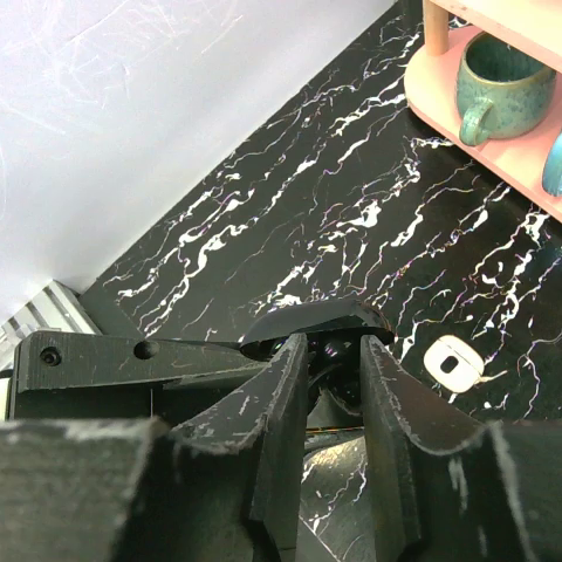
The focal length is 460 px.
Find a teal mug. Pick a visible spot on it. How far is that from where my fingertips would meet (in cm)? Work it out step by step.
Where the fingertips would meet: pixel (331, 345), depth ≈ 14.9 cm
Teal mug: pixel (505, 88), depth ≈ 45.2 cm
Ahead = object depth − fingertip depth = 45.2 − 14.9 = 30.3 cm
Right of the fingertips ≈ 16.9 cm
Down from the fingertips ≈ -21.5 cm
Total distance = √(ahead² + right² + down²) = √(30.3² + 16.9² + (-21.5)²) = 40.8 cm
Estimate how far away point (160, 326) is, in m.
0.554
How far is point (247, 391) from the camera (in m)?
0.096
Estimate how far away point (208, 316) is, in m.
0.545
